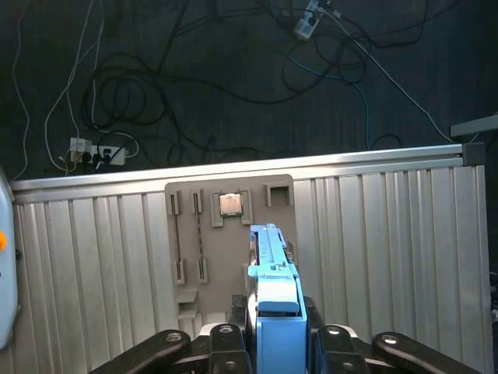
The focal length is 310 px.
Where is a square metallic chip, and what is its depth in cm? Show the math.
Pixel: (230, 202)
Edges: (219, 204), (242, 204)
Apparent span = 242 - 219 = 23 px
Actual span ≈ 3.6 cm
Depth = focal length · actual span / apparent span = 310 · 3.6 / 23 = 48.5 cm
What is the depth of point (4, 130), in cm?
130.3
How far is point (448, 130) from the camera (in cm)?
136.2
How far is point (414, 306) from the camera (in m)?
0.525
